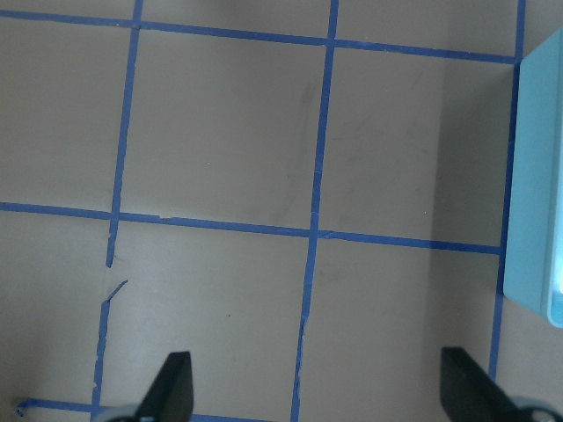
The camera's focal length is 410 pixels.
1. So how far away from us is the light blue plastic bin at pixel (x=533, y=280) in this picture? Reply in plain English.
Estimated at 17.4 inches.
